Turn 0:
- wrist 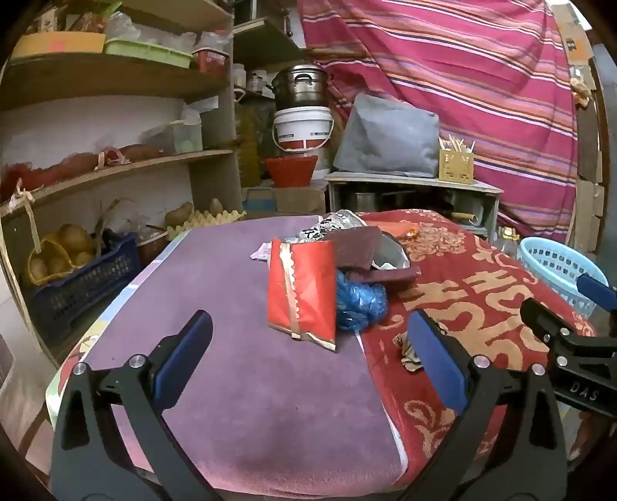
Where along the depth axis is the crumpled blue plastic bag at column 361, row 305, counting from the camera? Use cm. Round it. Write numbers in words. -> Twenty-two centimetres.
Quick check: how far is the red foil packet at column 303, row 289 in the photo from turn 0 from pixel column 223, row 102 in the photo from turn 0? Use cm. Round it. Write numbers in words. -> Ninety centimetres.
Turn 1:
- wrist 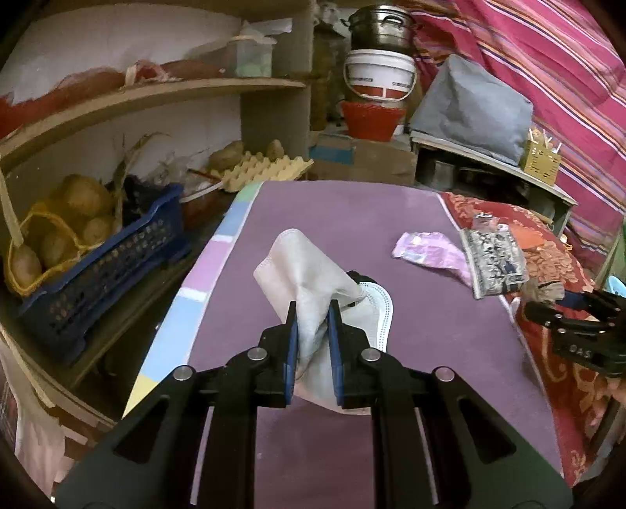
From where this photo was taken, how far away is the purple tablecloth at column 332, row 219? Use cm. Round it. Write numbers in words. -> Thirty-five centimetres.
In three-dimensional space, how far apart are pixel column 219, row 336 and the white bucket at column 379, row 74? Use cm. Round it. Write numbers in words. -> Ninety-nine centimetres.
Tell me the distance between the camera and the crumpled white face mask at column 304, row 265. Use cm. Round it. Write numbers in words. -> Twelve centimetres.
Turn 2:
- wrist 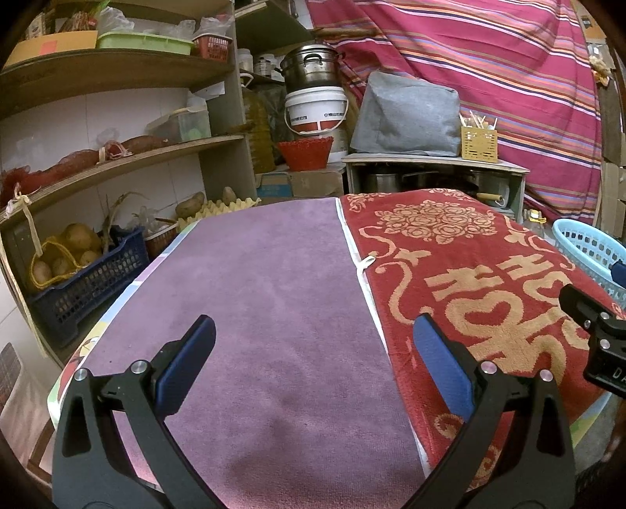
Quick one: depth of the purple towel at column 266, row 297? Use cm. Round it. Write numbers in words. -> Twenty-six centimetres.
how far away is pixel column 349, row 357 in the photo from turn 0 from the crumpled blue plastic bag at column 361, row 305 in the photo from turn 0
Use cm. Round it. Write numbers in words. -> Five centimetres.
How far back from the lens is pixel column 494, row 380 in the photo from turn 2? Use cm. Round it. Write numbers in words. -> Five centimetres.
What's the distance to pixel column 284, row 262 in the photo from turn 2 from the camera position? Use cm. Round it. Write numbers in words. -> Thirty-three centimetres.
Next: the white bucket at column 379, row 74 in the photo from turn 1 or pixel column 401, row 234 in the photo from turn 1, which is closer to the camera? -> Pixel column 401, row 234 in the photo from turn 1.
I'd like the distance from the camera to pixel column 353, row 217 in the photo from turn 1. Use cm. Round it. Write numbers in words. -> Thirty-five centimetres.
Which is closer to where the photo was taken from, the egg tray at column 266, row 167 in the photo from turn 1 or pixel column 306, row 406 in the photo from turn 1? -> Pixel column 306, row 406 in the photo from turn 1.
